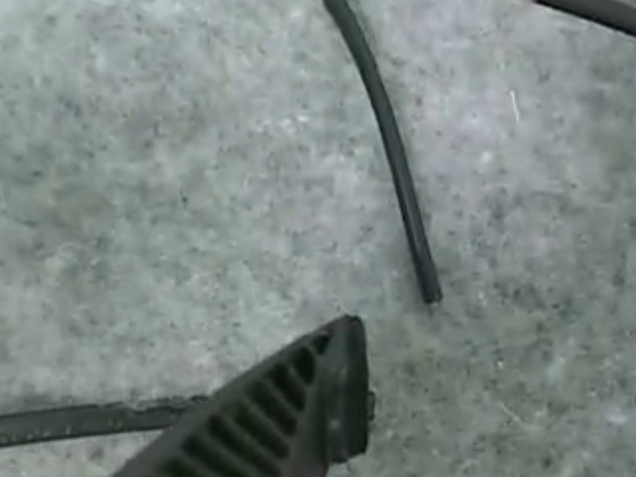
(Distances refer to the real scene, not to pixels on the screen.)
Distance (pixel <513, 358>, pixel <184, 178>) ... 6.8 cm
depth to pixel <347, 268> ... 16.5 cm
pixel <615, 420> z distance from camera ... 16.4 cm
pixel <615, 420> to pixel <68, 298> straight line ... 10.0 cm
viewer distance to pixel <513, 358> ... 16.4 cm
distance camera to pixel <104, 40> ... 16.8 cm
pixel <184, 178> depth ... 16.6 cm
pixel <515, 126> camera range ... 17.0 cm
